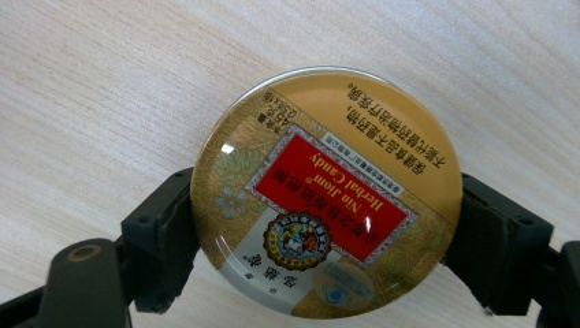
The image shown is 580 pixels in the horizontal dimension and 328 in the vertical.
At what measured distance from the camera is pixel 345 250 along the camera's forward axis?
7.0cm

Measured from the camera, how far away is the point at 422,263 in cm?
7.1

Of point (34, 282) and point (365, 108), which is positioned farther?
point (34, 282)

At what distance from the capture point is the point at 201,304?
4.55 inches

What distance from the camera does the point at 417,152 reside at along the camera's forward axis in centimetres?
6.3

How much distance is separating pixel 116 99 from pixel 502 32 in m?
0.12

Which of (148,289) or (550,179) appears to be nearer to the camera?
(148,289)

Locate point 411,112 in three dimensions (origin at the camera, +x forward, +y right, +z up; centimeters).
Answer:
(6.1, 2.5, 1.1)

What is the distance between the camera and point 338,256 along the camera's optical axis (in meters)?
0.07

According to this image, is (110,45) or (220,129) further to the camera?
(110,45)

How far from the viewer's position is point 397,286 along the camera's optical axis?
73 millimetres

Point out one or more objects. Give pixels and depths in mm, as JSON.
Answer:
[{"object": "red label", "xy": [327, 190], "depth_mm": 65}]

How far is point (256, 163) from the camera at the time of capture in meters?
0.07

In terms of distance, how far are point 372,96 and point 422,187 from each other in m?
0.02

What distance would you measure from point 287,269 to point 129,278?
3.5cm

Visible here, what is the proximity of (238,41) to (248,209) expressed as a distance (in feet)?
0.17

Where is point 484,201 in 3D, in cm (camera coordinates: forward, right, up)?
(6.8, 4.5, -0.9)

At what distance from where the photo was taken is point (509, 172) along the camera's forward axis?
3.83 inches
